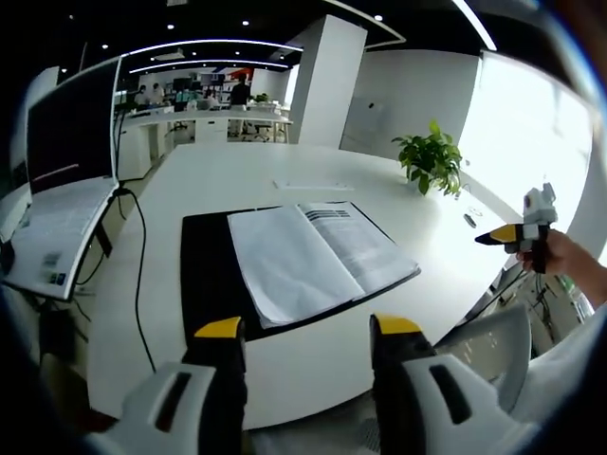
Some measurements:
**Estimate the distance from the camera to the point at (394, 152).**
2.758 meters

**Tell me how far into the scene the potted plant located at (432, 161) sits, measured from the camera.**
0.759 meters

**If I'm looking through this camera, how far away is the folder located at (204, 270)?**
0.314 meters

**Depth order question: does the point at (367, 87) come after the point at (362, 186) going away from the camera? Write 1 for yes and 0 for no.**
1

